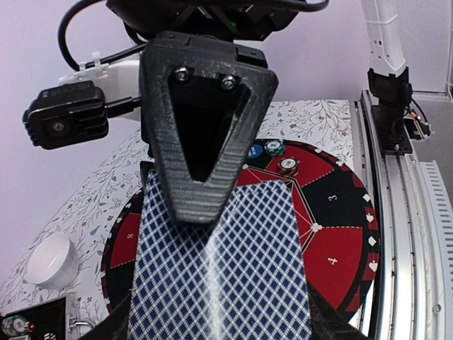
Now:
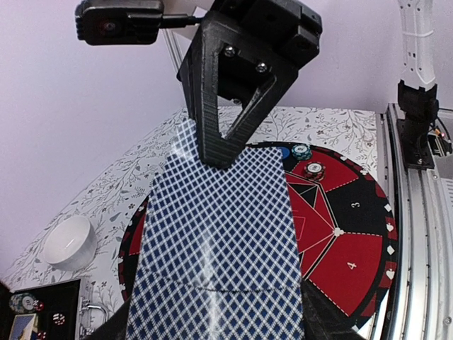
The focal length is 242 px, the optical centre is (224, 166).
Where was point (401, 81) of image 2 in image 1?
[370, 69]
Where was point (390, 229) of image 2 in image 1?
[370, 219]
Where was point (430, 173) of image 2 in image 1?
[409, 158]
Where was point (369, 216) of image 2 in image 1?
[347, 208]
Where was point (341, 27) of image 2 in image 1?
[308, 17]
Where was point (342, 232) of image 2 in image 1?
[320, 227]
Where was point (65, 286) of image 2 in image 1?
[52, 305]
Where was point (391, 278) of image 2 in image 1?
[374, 270]
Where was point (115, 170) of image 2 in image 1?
[92, 182]
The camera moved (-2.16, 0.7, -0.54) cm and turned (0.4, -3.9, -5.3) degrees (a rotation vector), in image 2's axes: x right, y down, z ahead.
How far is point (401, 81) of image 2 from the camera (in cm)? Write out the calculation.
Match in image 1: (370, 69)
Lens distortion: too large to triangulate
Depth by eye ≈ 35.8 cm
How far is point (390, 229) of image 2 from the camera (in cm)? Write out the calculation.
Match in image 1: (370, 219)
Lens distortion: too large to triangulate
Depth by eye ≈ 30.2 cm
